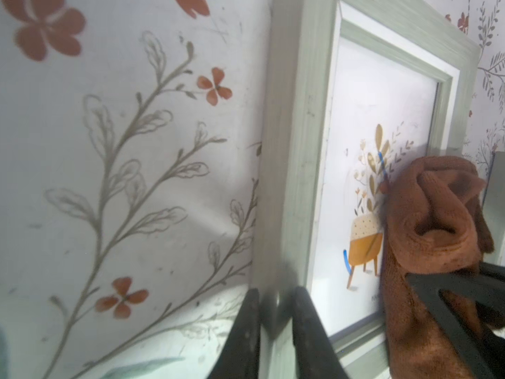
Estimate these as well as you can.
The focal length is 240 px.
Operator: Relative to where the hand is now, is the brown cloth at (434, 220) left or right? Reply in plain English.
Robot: Right, as far as I can tell.
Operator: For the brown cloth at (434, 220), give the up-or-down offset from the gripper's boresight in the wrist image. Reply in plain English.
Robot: Nudge it 0.6 cm up.
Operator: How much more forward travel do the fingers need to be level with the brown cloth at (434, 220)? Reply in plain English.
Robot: Looks like 3.9 cm.
